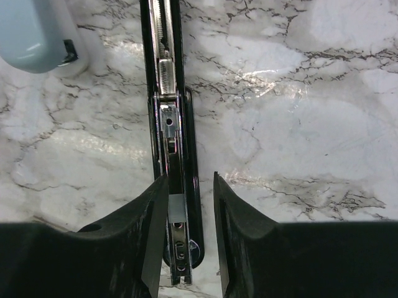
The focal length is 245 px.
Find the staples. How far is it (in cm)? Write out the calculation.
Position in the image: (177, 207)
Endpoints: (175, 194), (177, 223)
Apparent size = sqrt((177 - 175)^2 + (223 - 194)^2) = 29 px
Actual size: about 2.0 cm
Depth = focal length * actual size / apparent size = 245 * 2.0 / 29 = 16.9 cm
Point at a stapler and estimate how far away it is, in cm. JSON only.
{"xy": [31, 32], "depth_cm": 11.9}
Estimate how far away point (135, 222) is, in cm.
8.0
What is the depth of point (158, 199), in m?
0.111
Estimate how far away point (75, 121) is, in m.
0.180
